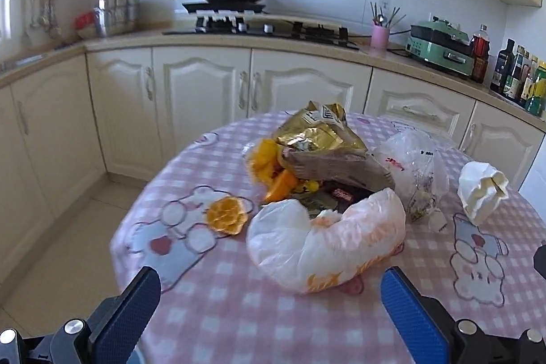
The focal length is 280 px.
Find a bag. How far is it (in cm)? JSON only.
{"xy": [306, 255], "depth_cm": 18.3}
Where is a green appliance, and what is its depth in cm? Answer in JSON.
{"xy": [435, 43], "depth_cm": 79.1}
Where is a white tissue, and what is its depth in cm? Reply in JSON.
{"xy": [483, 184], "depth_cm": 24.8}
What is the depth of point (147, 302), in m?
0.101
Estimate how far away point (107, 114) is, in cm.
112.9
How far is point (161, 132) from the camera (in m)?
1.127
